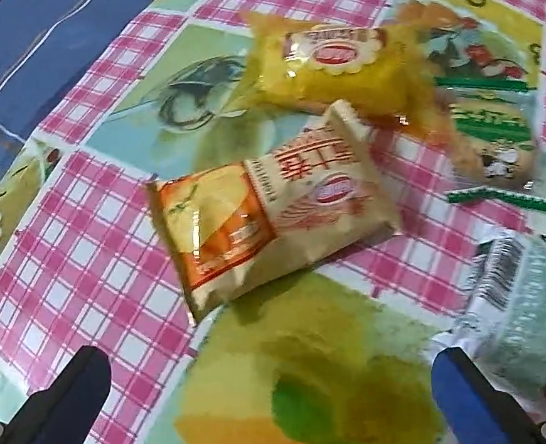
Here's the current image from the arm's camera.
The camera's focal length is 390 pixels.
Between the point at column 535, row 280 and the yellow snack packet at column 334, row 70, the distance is thirteen centimetres.
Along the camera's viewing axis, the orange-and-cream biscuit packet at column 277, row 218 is fifteen centimetres out.
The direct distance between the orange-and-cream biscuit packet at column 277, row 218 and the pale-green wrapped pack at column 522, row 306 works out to eleven centimetres.
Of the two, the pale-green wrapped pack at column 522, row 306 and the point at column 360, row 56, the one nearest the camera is the pale-green wrapped pack at column 522, row 306.
